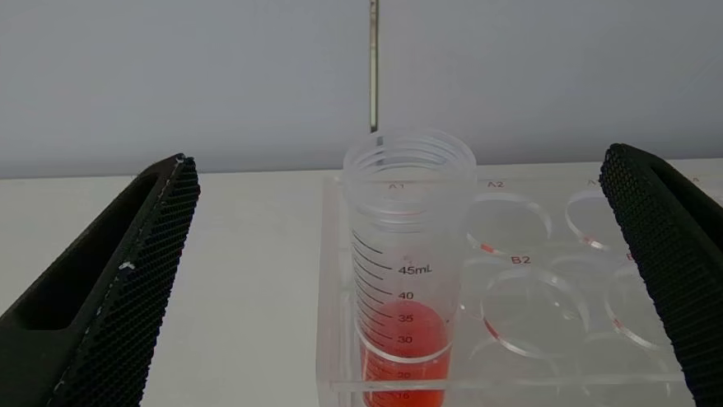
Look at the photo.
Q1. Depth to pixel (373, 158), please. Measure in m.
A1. 0.306m.

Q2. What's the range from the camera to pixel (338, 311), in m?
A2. 0.233m.

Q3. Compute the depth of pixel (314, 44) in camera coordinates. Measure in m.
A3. 0.276m.

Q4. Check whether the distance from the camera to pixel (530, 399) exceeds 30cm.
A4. No.

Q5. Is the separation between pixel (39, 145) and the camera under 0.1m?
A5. No.

